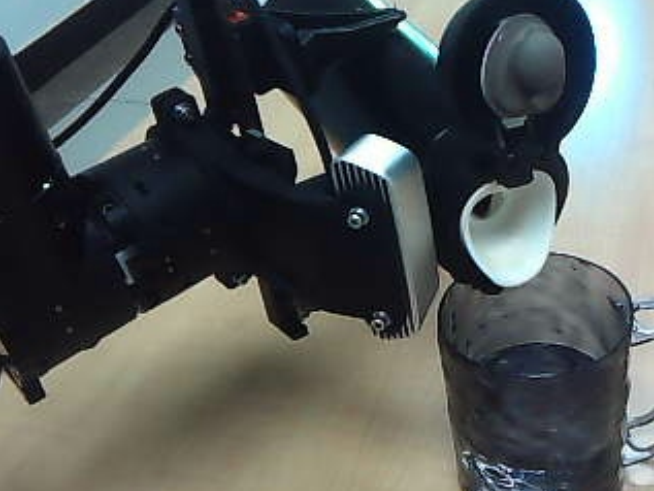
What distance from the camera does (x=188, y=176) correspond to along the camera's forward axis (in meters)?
0.361

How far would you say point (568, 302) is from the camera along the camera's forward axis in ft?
1.278

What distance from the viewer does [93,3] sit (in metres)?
2.899

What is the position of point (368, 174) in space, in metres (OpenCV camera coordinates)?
(0.014, -0.024, 0.316)

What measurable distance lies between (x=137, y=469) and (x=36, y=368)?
12.2 cm

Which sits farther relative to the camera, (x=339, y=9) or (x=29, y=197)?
(x=339, y=9)

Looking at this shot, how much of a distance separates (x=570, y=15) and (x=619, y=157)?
32.1 cm

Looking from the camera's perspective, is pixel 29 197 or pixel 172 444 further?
pixel 172 444

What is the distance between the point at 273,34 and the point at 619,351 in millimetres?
178

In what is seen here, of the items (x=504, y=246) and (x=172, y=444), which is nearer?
(x=504, y=246)

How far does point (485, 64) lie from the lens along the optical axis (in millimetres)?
313

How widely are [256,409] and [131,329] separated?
0.361 feet

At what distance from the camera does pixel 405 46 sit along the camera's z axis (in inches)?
13.84

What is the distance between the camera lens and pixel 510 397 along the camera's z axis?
34.2 centimetres

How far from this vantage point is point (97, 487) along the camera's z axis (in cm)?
45.7

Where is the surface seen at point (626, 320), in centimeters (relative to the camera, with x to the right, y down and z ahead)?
(11.5, 2.9, 35.1)

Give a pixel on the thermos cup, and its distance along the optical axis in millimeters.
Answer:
(382, 89), 352 millimeters

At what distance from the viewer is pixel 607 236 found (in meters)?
0.548
